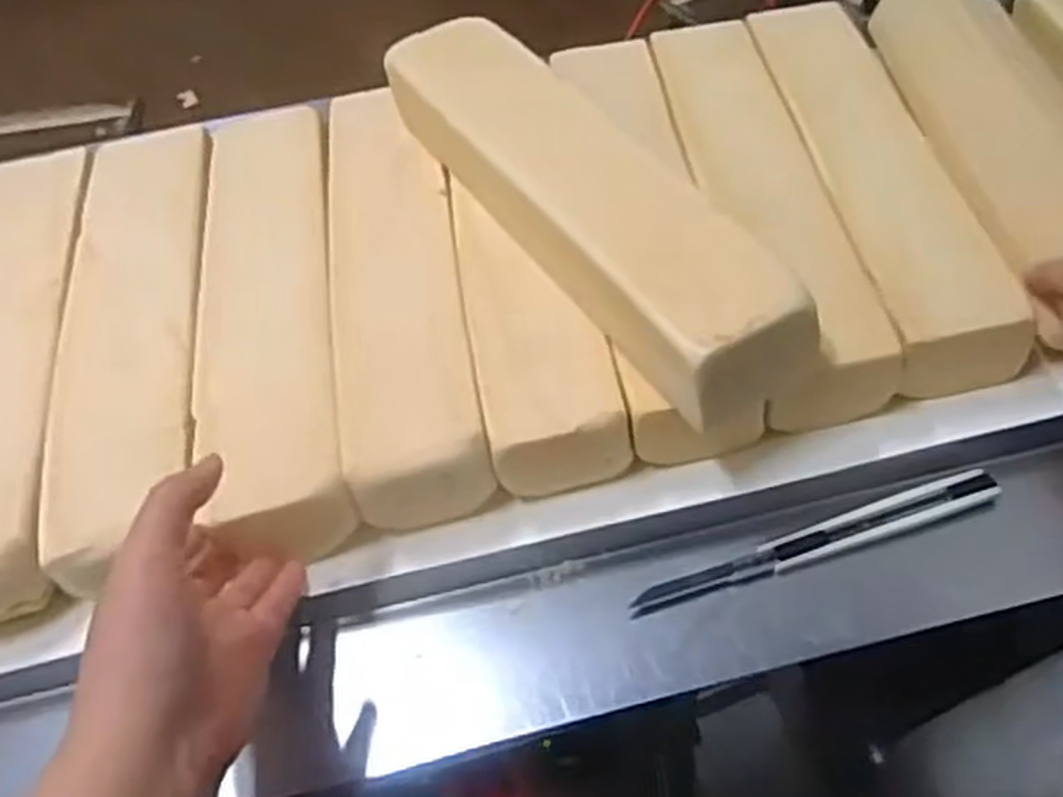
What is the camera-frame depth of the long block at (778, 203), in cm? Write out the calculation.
Edges: (719, 22), (847, 422)
True size parallel to the image plane ≈ 28.1 cm
Size in pixels = √((847 − 719)² + (422 − 22)²) = 420 px
Focal length ≈ 990 px
Distance = focal length × true size / size in pixels = 990 × 28.1 / 420 = 66.2 cm
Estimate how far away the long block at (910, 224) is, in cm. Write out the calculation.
Edges: (821, 3), (982, 386)
True size parallel to the image plane ≈ 28.1 cm
Size in pixels = √((982 − 821)² + (386 − 3)²) = 415 px
Distance = focal length × true size / size in pixels = 990 × 28.1 / 415 = 67.0 cm
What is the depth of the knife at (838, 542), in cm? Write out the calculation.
Edges: (633, 602), (996, 481)
True size parallel to the image plane ≈ 19.3 cm
Size in pixels = √((996 − 633)² + (602 − 481)²) = 383 px
Distance = focal length × true size / size in pixels = 990 × 19.3 / 383 = 49.9 cm
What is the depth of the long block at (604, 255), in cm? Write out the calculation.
Edges: (422, 30), (783, 391)
True size parallel to the image plane ≈ 30.1 cm
Size in pixels = √((783 − 422)² + (391 − 30)²) = 511 px
Distance = focal length × true size / size in pixels = 990 × 30.1 / 511 = 58.3 cm
